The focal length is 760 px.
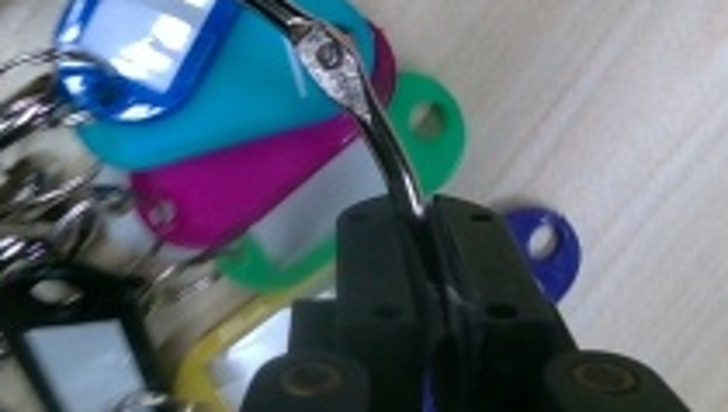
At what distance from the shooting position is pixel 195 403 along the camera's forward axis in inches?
5.25

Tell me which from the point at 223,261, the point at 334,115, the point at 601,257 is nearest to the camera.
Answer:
the point at 334,115

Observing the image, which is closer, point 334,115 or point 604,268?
point 334,115

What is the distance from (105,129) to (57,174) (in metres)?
0.02

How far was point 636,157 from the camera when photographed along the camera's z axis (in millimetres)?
142

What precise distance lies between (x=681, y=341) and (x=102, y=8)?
126mm

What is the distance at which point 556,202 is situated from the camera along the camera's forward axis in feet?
0.46

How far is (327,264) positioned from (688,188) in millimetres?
74

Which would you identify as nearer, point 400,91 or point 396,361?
point 396,361

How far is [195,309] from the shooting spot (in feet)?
0.44

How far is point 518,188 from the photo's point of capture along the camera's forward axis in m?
0.14

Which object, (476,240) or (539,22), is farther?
(539,22)

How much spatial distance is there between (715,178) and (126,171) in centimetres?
10.9

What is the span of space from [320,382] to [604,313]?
0.10m

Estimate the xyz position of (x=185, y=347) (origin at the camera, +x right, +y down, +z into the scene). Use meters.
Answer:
(-0.032, 0.026, 0.135)

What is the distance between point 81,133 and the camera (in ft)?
0.37

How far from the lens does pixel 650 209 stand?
0.15m

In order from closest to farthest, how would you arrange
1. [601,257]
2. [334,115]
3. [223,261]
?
[334,115], [223,261], [601,257]

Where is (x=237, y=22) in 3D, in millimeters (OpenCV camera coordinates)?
(-19, -28, 114)

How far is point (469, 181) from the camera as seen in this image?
0.450ft

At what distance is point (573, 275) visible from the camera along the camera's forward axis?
14.2cm

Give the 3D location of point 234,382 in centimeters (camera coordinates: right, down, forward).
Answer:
(-2.4, 3.2, 13.5)

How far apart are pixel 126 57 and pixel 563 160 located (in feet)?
0.26
